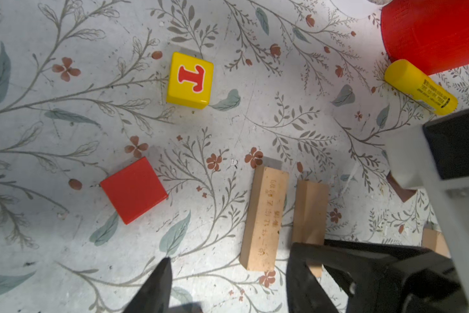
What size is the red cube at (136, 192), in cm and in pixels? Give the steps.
Physical size ≈ 2.9 cm
Edge pixels: (122, 169), (147, 210)
Size in the image = √((147 - 122)² + (210 - 169)²) = 48 px
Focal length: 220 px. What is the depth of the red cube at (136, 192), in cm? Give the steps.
Distance = focal length · physical size / size in the image = 220 · 2.9 / 48 = 13.3 cm
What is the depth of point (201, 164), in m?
0.17
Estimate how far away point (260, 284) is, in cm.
18.4
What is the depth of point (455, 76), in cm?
30.7
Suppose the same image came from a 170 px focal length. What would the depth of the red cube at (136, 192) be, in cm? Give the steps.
Distance = focal length · physical size / size in the image = 170 · 2.9 / 48 = 10.3 cm
